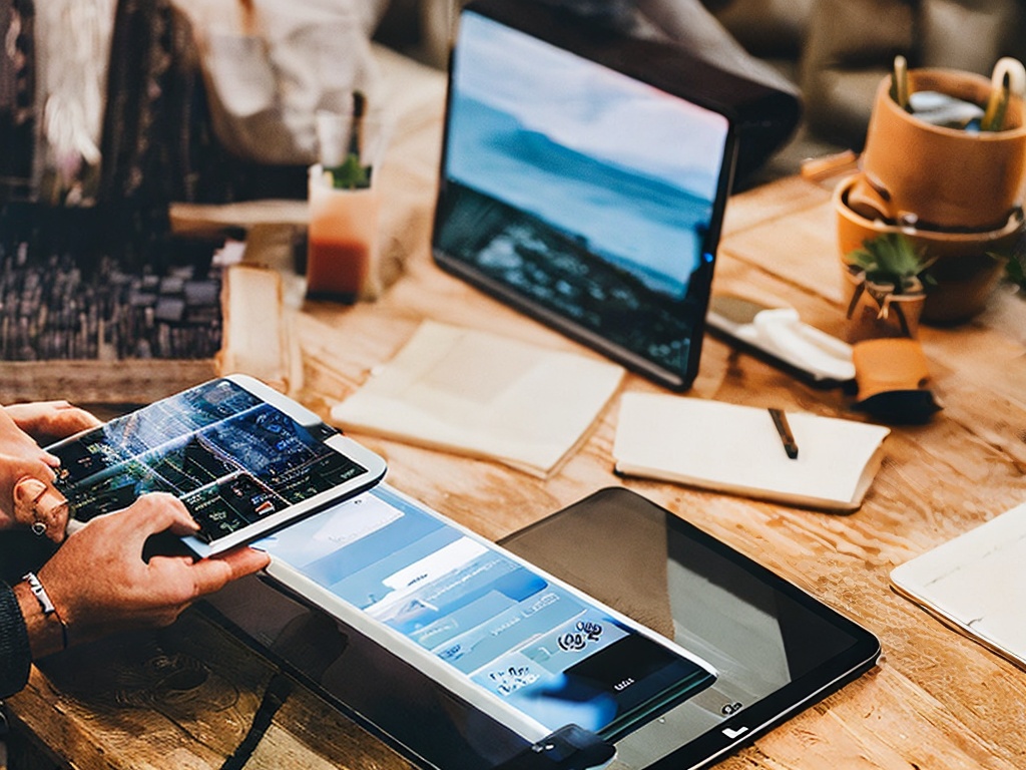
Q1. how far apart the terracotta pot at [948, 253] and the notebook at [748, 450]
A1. 0.24 m

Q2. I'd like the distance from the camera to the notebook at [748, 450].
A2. 1.18 m

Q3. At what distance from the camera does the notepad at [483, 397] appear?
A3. 1.22 m

